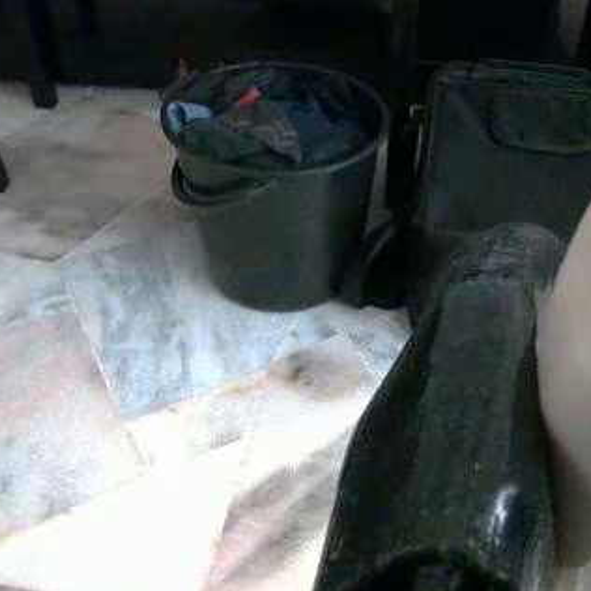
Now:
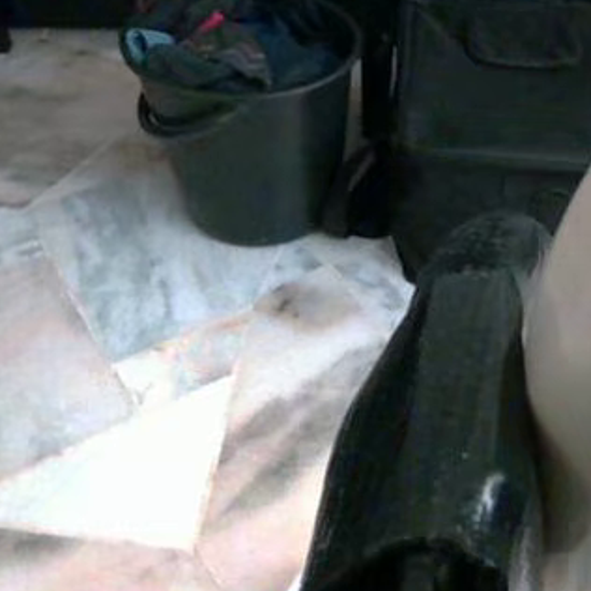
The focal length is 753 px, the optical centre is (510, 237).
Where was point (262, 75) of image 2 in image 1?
[293, 152]
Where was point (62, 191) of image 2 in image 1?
[93, 247]
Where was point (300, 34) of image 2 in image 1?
[331, 112]
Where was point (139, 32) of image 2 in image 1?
[179, 105]
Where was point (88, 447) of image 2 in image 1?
[97, 507]
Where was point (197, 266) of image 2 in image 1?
[216, 329]
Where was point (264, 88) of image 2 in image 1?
[293, 165]
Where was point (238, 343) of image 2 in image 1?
[250, 408]
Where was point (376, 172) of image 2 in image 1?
[396, 246]
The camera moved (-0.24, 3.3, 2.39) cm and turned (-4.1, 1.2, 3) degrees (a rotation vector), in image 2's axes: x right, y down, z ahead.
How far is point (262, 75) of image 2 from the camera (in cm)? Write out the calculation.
Same point in image 1: (293, 152)
Lens distortion: small
Without the rotation = (293, 152) rotated by (4.1, -1.2, -3) degrees = (268, 108)
Parallax in y = 108 - 75 = 33 px
Pixels from centre = 108 - 237 = -129 px
Depth = (focal length · move down - pixels from centre · move ahead) / parallax = (753 · 3.3 - (-129) · 2.39) / 33 = (2484.9 - (-308.31)) / 33 = 2793.21 / 33 = 84.6 cm
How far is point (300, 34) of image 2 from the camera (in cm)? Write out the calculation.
Same point in image 1: (331, 112)
Lens distortion: small
Without the rotation = (331, 112) rotated by (4.1, -1.2, -3) degrees = (304, 65)
Parallax in y = 65 - 34 = 31 px
Pixels from centre = 65 - 237 = -172 px
Depth = (focal length · move down - pixels from centre · move ahead) / parallax = (753 · 3.3 - (-172) · 2.39) / 31 = (2484.9 - (-411.08)) / 31 = 2895.98 / 31 = 93.4 cm
